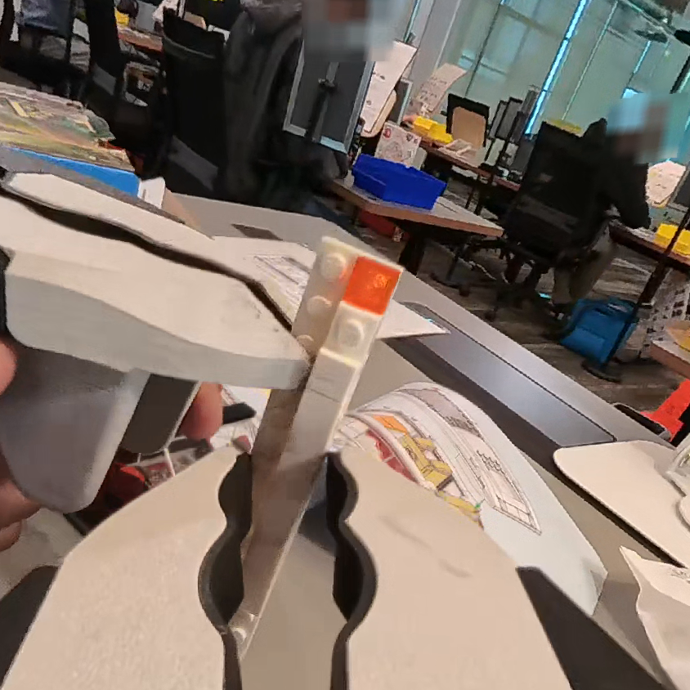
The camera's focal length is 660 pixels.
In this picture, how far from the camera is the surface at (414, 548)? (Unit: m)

0.095m

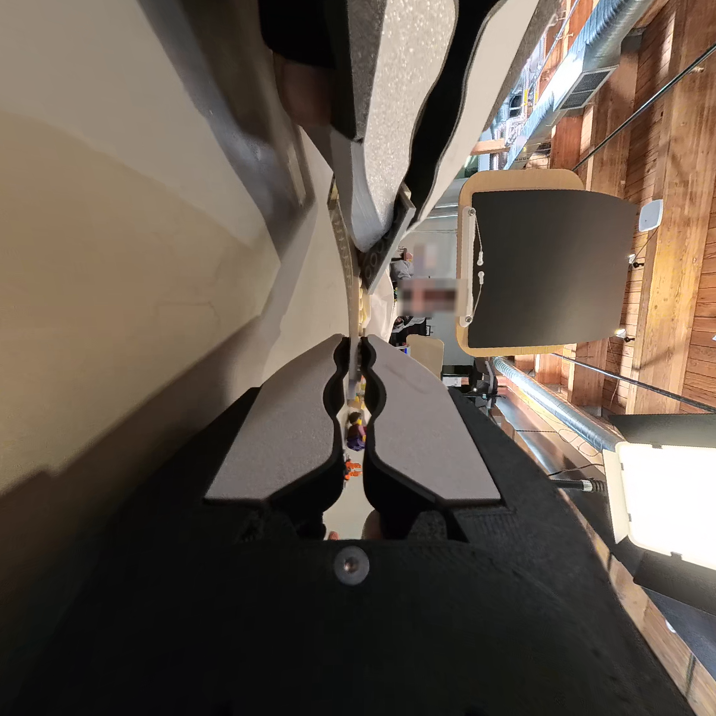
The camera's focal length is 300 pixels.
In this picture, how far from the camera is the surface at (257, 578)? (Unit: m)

0.048m

